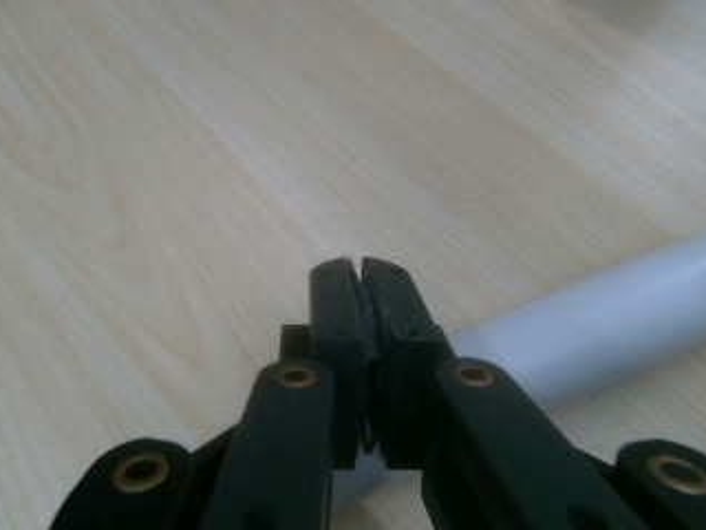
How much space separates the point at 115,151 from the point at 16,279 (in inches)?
2.08

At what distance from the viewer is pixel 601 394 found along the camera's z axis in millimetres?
128

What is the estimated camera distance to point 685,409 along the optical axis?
0.127m

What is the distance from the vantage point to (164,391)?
0.124 m

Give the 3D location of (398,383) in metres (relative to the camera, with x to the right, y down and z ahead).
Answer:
(0.007, 0.018, 0.075)

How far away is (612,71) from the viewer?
0.178 meters

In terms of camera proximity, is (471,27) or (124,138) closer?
(124,138)

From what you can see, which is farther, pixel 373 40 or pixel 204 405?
pixel 373 40

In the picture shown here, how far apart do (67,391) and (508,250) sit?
0.428ft

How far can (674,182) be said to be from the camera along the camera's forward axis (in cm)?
15.8

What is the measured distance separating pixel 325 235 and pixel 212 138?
5.5 cm

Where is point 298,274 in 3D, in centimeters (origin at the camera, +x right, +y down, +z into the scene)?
(-1.6, 0.3, 14.0)

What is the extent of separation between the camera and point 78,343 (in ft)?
0.422

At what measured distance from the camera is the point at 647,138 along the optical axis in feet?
0.542

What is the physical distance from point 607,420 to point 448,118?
0.103 m

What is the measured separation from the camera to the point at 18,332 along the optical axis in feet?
0.424

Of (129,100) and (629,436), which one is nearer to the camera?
(629,436)

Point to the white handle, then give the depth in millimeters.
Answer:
[640, 301], 126 millimeters
